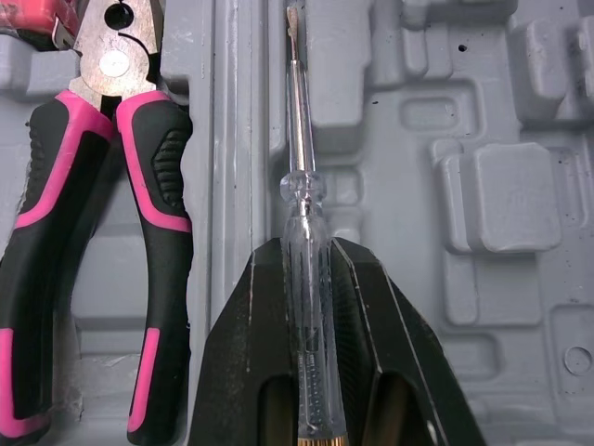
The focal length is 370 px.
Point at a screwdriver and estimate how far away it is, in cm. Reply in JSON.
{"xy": [306, 241], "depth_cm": 9.7}
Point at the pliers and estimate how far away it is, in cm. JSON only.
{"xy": [118, 39], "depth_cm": 11.4}
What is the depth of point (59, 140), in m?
0.11
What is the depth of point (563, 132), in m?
0.12
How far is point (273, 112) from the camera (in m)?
0.11
